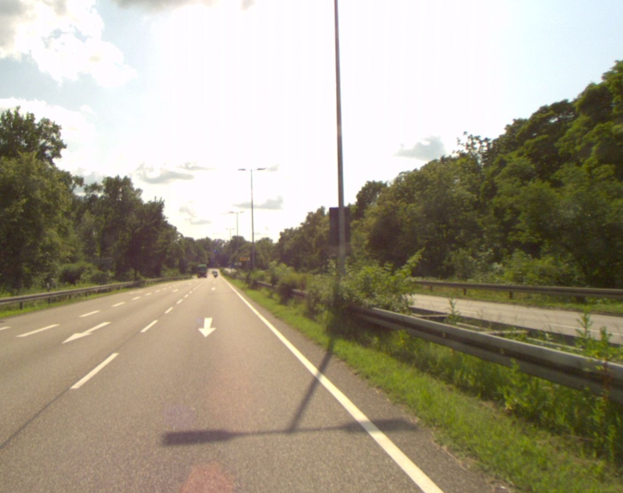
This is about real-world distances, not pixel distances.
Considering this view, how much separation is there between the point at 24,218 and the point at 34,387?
24.3 m

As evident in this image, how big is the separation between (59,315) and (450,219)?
40389 millimetres

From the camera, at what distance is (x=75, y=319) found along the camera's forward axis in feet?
57.8

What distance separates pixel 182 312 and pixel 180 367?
37.7 ft

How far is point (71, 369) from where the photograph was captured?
26.4 feet

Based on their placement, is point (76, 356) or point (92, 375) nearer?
point (92, 375)

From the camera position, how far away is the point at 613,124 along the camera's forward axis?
1453 inches

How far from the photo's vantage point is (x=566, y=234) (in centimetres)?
2451

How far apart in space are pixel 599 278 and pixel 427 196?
80.2 feet

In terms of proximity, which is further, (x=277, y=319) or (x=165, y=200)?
(x=165, y=200)

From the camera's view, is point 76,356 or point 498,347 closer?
point 498,347

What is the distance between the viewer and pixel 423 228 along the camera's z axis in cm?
4848

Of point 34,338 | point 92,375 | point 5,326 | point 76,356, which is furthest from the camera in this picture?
point 5,326

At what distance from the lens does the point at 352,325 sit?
1073 cm

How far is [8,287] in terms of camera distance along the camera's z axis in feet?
82.7

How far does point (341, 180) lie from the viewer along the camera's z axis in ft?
43.2

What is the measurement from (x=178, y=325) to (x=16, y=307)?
39.7 ft

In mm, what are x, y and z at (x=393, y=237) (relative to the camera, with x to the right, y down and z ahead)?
(6727, -703, 47094)

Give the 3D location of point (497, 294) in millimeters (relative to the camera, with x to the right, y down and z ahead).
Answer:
(8836, 2502, 26935)

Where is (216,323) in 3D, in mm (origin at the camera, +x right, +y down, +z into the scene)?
(-3119, 2445, 15158)

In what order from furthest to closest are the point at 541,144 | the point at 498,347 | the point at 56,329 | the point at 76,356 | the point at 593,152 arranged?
the point at 541,144, the point at 593,152, the point at 56,329, the point at 76,356, the point at 498,347

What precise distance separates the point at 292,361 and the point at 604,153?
1452 inches

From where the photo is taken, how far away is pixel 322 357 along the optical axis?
29.7 ft
